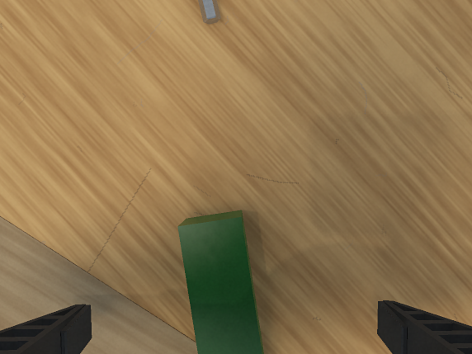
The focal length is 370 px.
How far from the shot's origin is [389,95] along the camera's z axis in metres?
0.143

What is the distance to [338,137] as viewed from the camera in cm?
14.5

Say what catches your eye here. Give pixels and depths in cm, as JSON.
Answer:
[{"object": "block", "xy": [221, 292], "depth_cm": 13.0}]

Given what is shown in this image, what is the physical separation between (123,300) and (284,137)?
9.2 centimetres

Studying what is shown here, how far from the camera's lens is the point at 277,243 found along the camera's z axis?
14.7 centimetres

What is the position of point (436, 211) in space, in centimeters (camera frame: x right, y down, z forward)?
(8.0, 1.3, 14.5)

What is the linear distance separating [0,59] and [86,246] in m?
0.082

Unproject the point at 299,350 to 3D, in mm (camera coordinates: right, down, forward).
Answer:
(26, 70, 149)

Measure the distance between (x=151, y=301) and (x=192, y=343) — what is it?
2.4 cm

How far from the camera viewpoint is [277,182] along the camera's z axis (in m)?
0.146

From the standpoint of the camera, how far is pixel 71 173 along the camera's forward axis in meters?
0.149

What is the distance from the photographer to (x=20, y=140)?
14.9cm

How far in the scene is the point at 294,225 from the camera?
14.7 centimetres

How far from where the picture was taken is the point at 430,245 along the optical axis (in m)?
0.145

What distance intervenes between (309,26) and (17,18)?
0.115 meters
